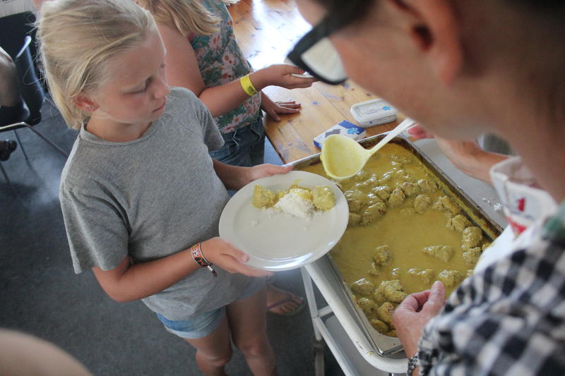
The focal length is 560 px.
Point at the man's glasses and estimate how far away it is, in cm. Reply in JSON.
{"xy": [320, 53], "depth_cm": 66.4}
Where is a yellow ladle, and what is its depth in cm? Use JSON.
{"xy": [352, 152], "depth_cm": 124.7}
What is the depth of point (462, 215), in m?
1.162
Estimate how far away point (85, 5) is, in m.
0.953
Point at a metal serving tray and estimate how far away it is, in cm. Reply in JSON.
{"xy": [450, 191], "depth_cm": 121.1}
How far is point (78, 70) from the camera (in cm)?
96.3
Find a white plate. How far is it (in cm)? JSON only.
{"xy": [282, 227], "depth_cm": 115.8}
